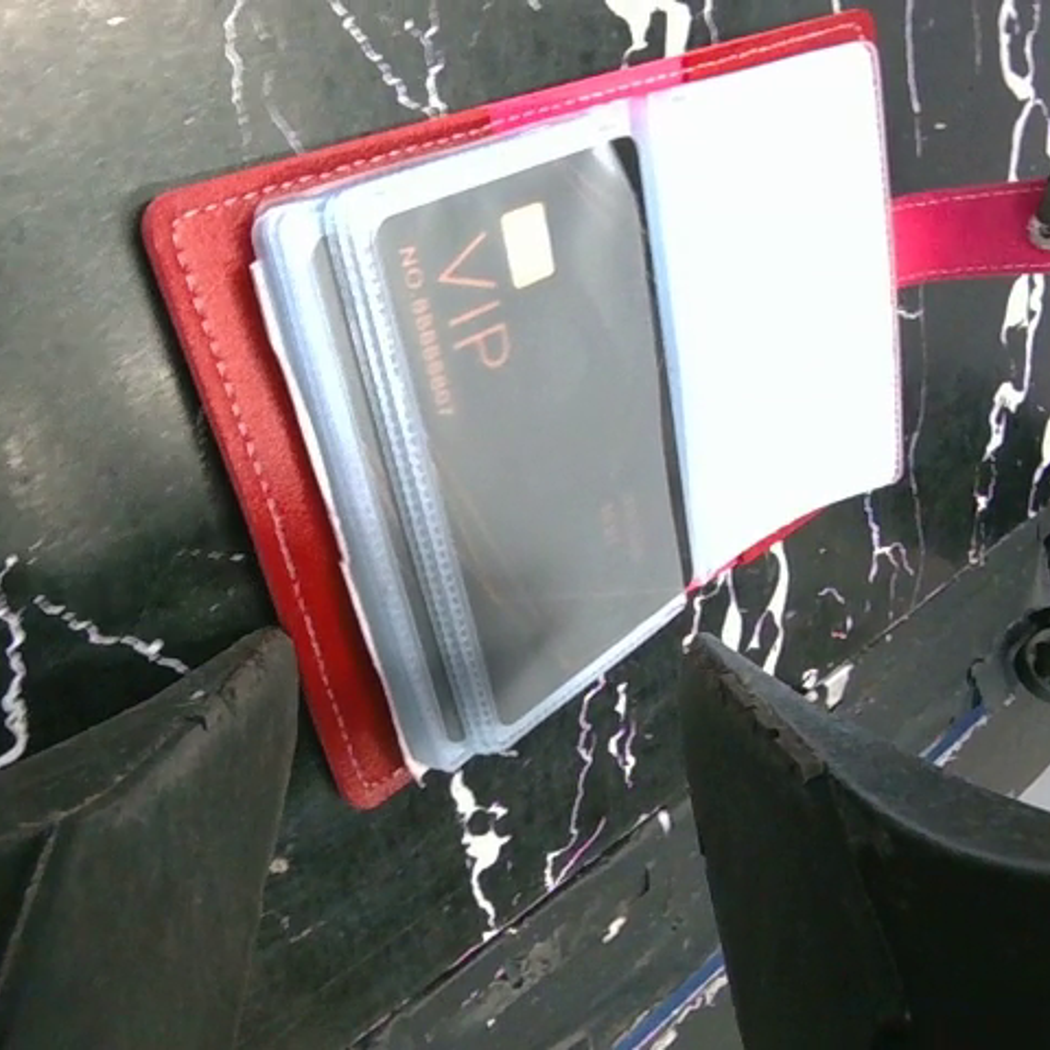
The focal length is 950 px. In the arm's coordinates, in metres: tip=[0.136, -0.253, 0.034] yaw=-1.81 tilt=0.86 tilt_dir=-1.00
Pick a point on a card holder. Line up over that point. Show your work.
Card holder: pixel (348, 607)
Where the gripper would land: (474, 642)
Offset right in the picture ≈ -0.016 m
Offset up in the picture ≈ 0.006 m
Picture right, in the arm's axes = (cos(yaw), sin(yaw)) = (cos(-1.81), sin(-1.81)) = (-0.237, -0.972)
Picture up, in the arm's axes = (-sin(yaw), cos(yaw)) = (0.972, -0.237)
Move = offset right × picture right + offset up × picture up = -0.016 × (-0.237, -0.972) + 0.006 × (0.972, -0.237) = (0.010, 0.014) m
Goal = tip + move = (0.136, -0.253) + (0.010, 0.014) = (0.146, -0.239) m
Length of the move = √(0.010² + 0.014²) = 0.017 m
Lined up already (within 0.02 m)? 0.017 < 0.02, so yes
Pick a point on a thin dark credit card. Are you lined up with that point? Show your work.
Thin dark credit card: pixel (517, 257)
Where the gripper would land: (474, 642)
Offset right in the picture ≈ 0.009 m
Offset up in the picture ≈ 0.059 m
Picture right, in the arm's axes = (cos(yaw), sin(yaw)) = (cos(-1.81), sin(-1.81)) = (-0.237, -0.972)
Picture up, in the arm's axes = (-sin(yaw), cos(yaw)) = (0.972, -0.237)
Move = offset right × picture right + offset up × picture up = 0.009 × (-0.237, -0.972) + 0.059 × (0.972, -0.237) = (0.055, -0.023) m
Goal = tip + move = (0.136, -0.253) + (0.055, -0.023) = (0.191, -0.276) m
Length of the move = √(0.055² + (-0.023)²) = 0.060 m
Lined up (within 0.02 m)? 0.060 ≥ 0.02, so no
